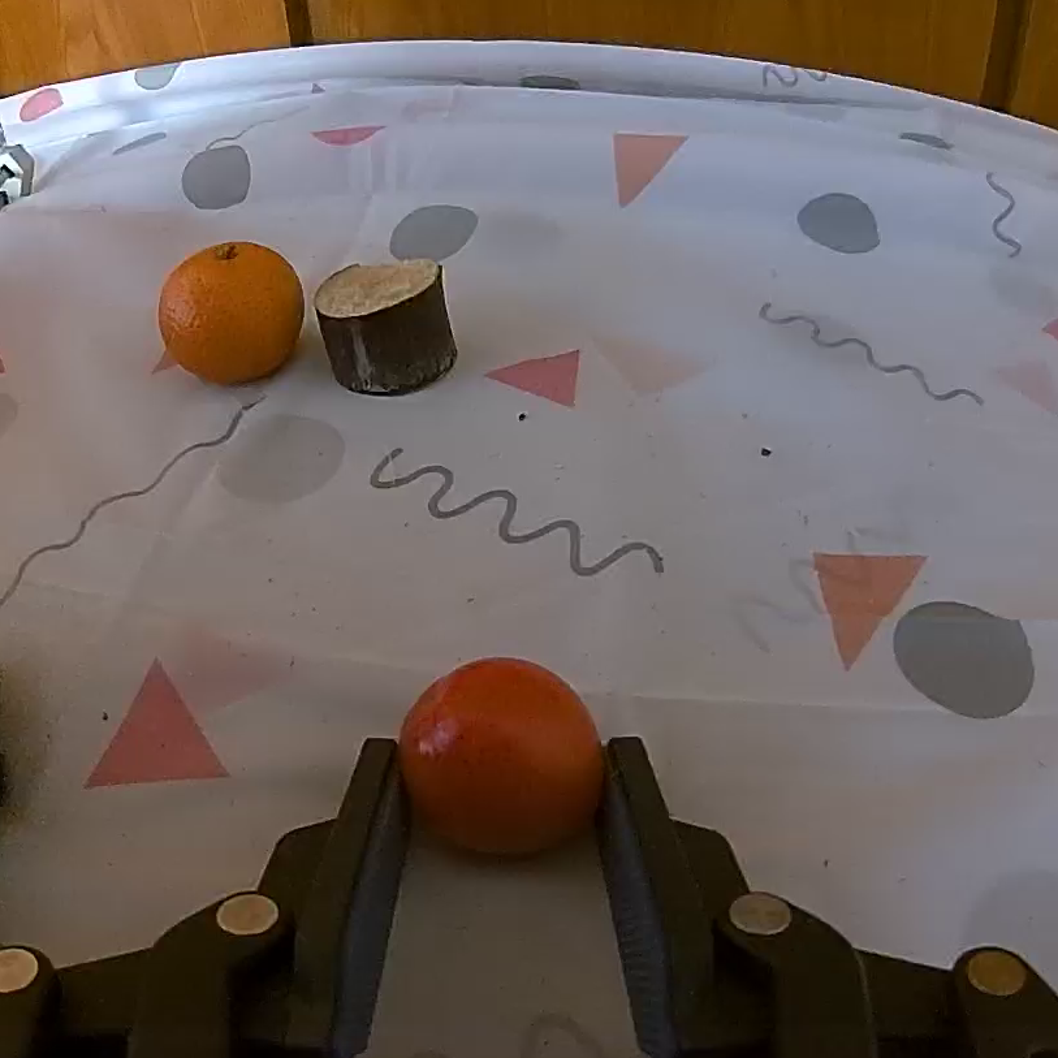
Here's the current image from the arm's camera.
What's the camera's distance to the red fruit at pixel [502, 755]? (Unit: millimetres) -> Approx. 104 mm.
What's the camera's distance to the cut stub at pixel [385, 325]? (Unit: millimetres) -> Approx. 186 mm.
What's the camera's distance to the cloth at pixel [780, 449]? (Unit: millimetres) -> Approx. 177 mm.
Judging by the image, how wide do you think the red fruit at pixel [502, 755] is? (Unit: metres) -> Approx. 0.029 m.
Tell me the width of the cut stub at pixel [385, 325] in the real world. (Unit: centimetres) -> Approx. 3.2 cm.
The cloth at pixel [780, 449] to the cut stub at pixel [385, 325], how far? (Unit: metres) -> Approx. 0.097 m.
